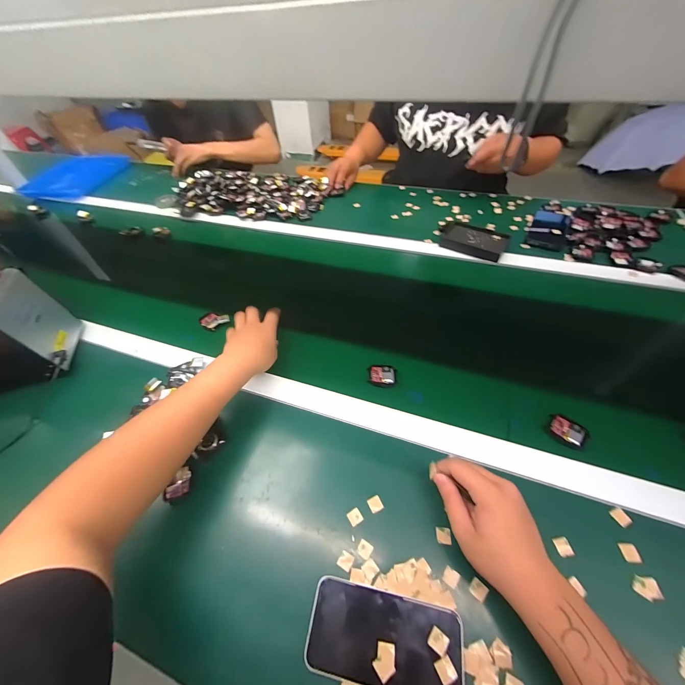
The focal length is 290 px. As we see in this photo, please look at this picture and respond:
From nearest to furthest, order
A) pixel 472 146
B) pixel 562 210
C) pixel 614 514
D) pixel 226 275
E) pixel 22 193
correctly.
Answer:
pixel 614 514 → pixel 562 210 → pixel 472 146 → pixel 22 193 → pixel 226 275

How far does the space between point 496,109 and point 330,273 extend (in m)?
0.659

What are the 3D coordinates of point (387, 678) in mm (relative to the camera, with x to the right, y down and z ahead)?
(41, 309, 270)

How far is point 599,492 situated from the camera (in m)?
0.514

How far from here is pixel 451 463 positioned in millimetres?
316

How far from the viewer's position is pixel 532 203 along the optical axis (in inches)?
32.04

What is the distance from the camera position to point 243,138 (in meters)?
1.083

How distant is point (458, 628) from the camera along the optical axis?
0.291 m

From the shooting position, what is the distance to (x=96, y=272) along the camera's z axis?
1.366 metres

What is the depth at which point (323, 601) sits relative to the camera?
305 mm

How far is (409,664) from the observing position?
27.5 cm

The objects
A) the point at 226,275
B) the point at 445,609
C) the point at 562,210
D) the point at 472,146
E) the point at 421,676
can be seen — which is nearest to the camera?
the point at 421,676

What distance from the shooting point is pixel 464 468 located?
306mm

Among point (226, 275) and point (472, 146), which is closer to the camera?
point (472, 146)

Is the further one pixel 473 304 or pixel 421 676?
pixel 473 304

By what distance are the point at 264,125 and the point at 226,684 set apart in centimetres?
140.1

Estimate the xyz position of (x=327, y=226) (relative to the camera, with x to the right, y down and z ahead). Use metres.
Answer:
(-0.040, -0.320, 0.811)

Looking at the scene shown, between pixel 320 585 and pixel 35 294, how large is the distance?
61.8 centimetres

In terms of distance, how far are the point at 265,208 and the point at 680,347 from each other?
125.1cm

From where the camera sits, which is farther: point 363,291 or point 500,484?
point 363,291

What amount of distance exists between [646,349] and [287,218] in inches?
40.79

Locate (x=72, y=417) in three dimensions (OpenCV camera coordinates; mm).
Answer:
(-446, 124, 487)

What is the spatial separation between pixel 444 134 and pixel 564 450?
867 millimetres
